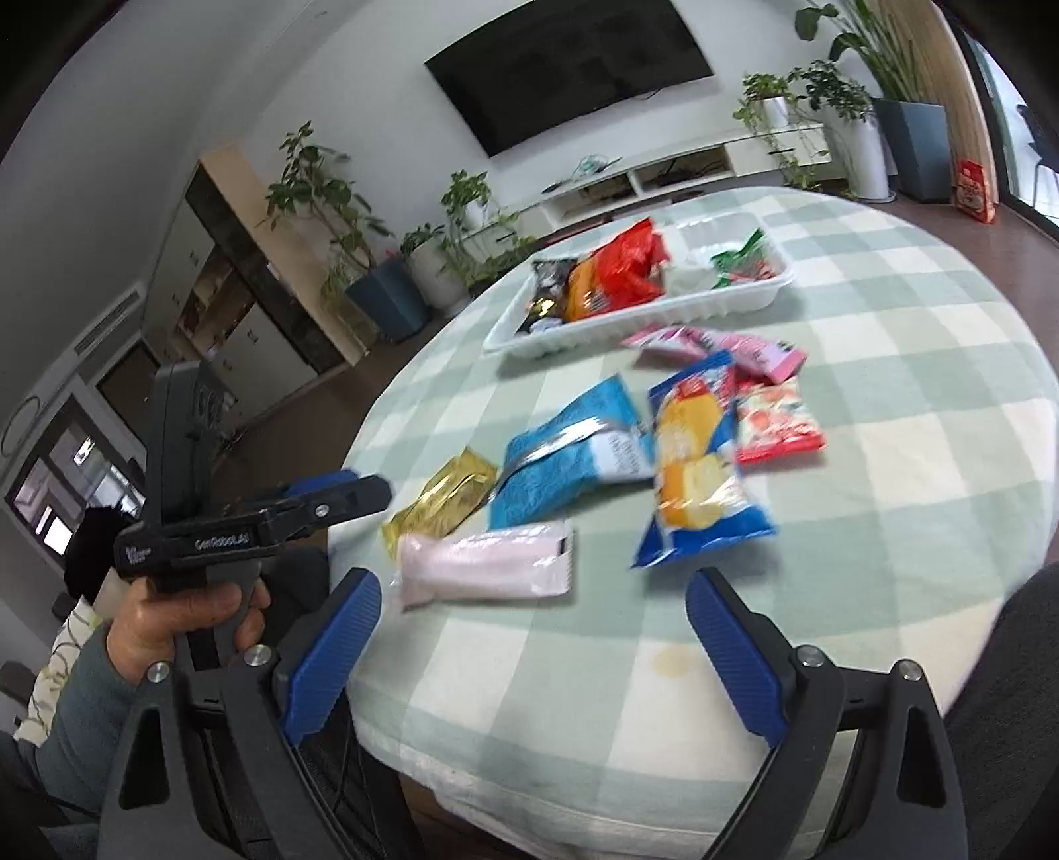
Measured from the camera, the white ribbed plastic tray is 37 cm away.
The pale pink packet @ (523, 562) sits 20 cm from the camera.
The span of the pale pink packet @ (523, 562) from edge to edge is 3 cm.
